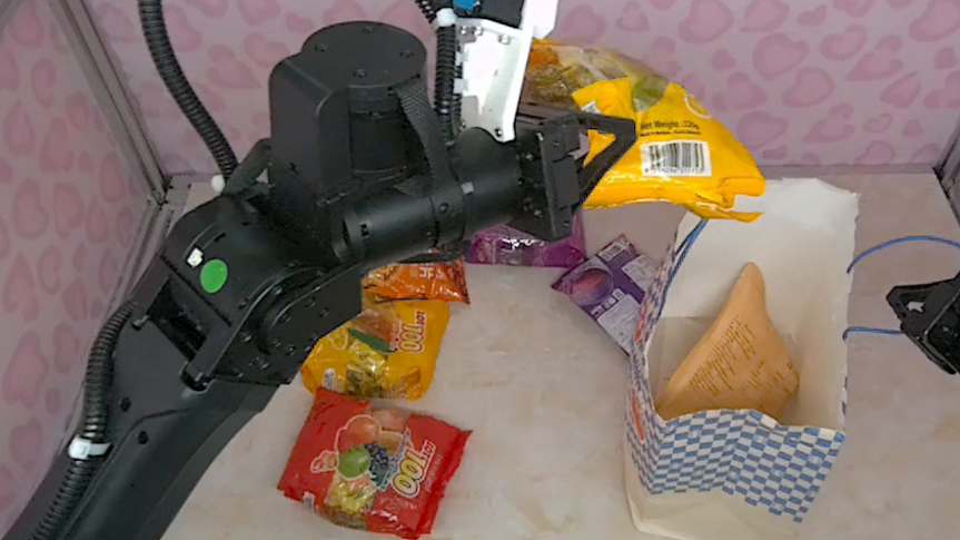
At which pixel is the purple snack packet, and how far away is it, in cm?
(614, 284), 106.7 cm
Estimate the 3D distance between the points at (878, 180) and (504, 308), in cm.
60.1
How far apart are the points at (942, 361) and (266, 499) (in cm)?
68.4
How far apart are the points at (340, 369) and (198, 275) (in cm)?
60.2
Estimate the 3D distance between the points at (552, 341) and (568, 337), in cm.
2.2
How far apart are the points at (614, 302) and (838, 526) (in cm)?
35.4
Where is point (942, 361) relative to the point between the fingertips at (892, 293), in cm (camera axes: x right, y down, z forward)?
-0.1, 4.8, -8.7
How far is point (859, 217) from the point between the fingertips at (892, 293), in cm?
10.5
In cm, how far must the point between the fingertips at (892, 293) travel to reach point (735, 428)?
18.6
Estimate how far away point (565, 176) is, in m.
0.439
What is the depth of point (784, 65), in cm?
112.6
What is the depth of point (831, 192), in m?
0.847
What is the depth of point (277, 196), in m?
0.404
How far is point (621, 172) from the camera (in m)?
0.516
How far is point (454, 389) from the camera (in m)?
1.008
